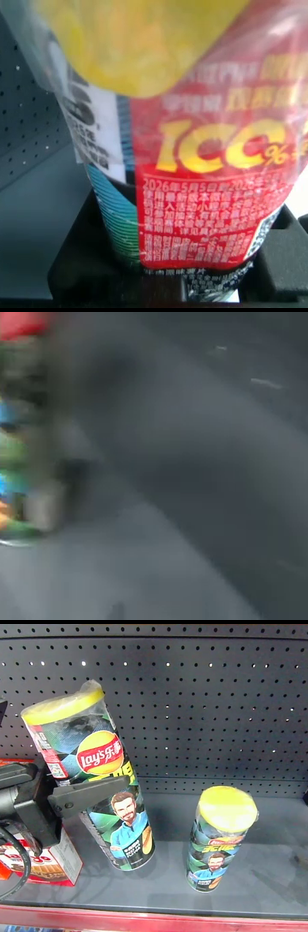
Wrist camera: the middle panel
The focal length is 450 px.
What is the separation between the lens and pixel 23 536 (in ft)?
0.944

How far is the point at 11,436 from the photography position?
226 mm

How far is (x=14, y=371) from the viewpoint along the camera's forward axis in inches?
7.93

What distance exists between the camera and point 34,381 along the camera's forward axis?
0.210 metres

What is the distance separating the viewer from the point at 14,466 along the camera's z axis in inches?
9.50

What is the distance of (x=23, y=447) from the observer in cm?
23.4

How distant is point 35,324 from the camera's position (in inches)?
7.51
